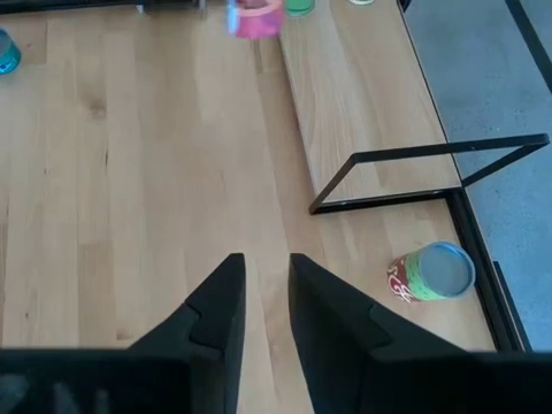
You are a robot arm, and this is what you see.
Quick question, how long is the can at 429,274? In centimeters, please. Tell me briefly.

The length of the can at 429,274 is about 10.0 cm.

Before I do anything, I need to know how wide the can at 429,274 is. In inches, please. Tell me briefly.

A grasp on the can at 429,274 requires a jaw opening of about 2.4 in.

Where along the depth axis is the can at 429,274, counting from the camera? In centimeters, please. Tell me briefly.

The can at 429,274 appears at a camera distance of 42.2 cm.

